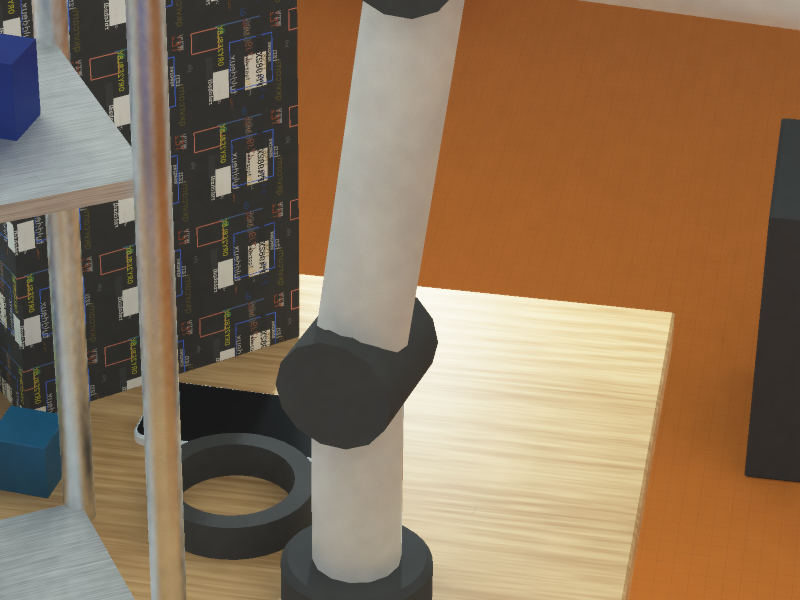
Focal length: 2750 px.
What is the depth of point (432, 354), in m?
1.566
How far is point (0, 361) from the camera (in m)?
1.811
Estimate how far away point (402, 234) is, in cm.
147.3
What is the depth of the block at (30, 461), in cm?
174.7
